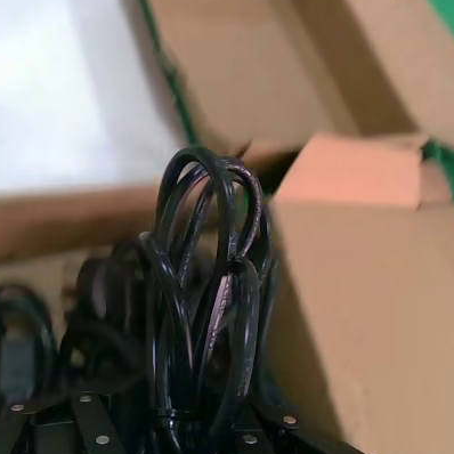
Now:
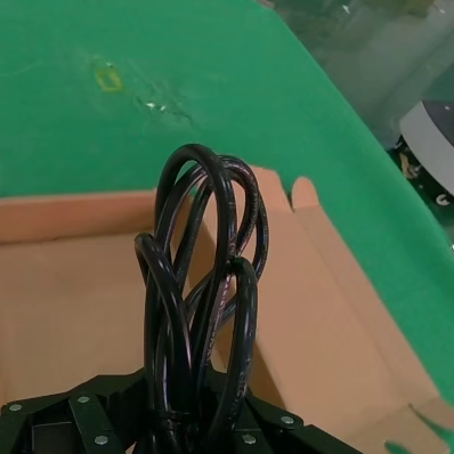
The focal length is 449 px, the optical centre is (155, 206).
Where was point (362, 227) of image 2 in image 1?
out of view
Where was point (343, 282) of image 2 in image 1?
[445, 55]
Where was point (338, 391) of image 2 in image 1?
[440, 119]
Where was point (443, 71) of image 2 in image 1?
out of view
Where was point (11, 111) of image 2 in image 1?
out of view
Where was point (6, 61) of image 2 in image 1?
out of view
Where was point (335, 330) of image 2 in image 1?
[437, 85]
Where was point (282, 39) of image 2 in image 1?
out of view
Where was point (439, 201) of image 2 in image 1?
out of view
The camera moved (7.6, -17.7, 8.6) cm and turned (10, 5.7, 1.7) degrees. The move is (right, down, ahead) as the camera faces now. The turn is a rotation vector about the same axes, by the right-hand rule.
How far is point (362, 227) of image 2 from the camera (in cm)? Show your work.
Match in image 1: out of view, so can't triangulate
Depth by eye ≈ 57.1 cm
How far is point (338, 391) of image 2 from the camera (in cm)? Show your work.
Match in image 1: (440, 119)
Lens distortion: small
Without the rotation = (440, 119) rotated by (-10, -5.7, -1.7) degrees = (375, 194)
Disparity in y = 194 - 391 = -197 px
Pixels from centre = 194 - 206 = -12 px
Depth = (focal length × move down - pixels from centre × move ahead) / disparity = (449 × (-17.7) - (-12) × 8.6) / (-197) = (-7947.3 - (-103.2)) / (-197) = -7844.1 / (-197) = 39.8 cm
